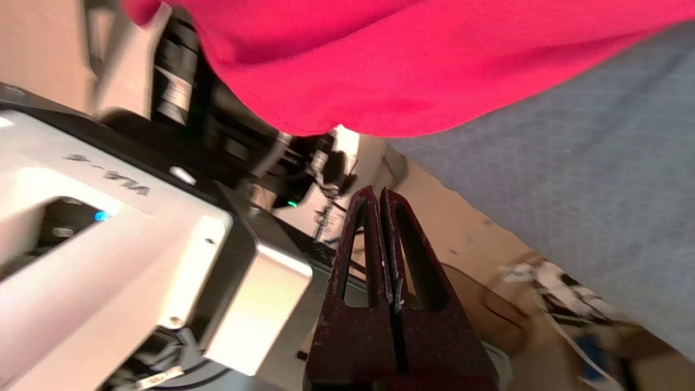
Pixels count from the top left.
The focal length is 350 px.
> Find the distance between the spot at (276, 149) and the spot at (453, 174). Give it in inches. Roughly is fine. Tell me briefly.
Estimated: 16 inches.
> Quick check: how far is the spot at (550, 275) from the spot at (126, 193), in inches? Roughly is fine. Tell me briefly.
Roughly 36 inches in a straight line.
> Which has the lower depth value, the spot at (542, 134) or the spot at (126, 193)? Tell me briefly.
The spot at (542, 134), it seems.
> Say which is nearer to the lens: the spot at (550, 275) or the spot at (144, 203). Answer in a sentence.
That would be the spot at (144, 203).
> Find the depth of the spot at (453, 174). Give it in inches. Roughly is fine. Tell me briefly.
8 inches or so.
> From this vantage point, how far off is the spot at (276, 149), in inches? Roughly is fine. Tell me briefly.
22 inches or so.
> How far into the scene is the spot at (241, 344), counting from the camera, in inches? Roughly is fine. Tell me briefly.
Around 13 inches.
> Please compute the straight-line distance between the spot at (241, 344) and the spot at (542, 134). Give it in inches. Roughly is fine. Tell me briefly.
Straight line: 12 inches.
